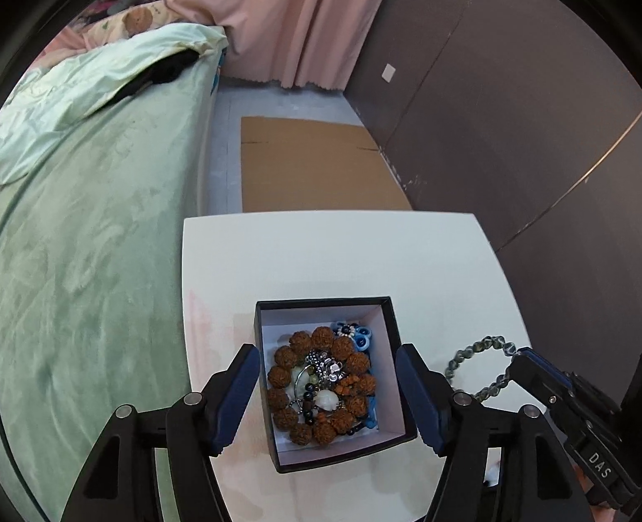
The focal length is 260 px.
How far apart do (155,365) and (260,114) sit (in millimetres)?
1323

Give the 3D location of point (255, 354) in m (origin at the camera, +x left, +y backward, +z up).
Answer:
(0.029, -0.105, -0.040)

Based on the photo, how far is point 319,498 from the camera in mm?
148

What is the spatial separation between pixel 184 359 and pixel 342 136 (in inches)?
50.47

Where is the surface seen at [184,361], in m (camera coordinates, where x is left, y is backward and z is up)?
(0.120, -0.188, -0.086)

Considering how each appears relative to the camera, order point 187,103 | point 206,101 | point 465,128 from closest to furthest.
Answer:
1. point 187,103
2. point 206,101
3. point 465,128

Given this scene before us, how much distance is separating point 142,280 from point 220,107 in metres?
1.308

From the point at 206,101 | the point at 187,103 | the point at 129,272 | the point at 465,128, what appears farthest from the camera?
the point at 465,128

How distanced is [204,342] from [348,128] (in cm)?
137.9

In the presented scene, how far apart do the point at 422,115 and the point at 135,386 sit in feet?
3.947

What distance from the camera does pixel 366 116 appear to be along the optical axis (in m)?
1.298

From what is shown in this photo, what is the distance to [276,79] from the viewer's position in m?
1.291

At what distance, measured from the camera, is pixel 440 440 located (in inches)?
2.23

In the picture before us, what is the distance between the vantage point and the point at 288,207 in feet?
2.893

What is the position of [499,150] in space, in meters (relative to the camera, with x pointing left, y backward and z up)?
(-0.557, -0.610, 0.364)

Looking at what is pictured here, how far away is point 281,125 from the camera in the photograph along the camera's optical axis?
3.771 ft

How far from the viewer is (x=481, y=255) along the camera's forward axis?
1.147 feet

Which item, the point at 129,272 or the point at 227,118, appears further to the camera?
the point at 227,118

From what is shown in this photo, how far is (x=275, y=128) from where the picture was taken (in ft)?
3.686

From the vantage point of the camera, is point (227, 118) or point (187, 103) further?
point (227, 118)

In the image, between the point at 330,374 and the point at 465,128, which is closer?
the point at 330,374

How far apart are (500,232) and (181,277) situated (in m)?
0.829

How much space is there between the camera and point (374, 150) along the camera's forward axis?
122.4cm
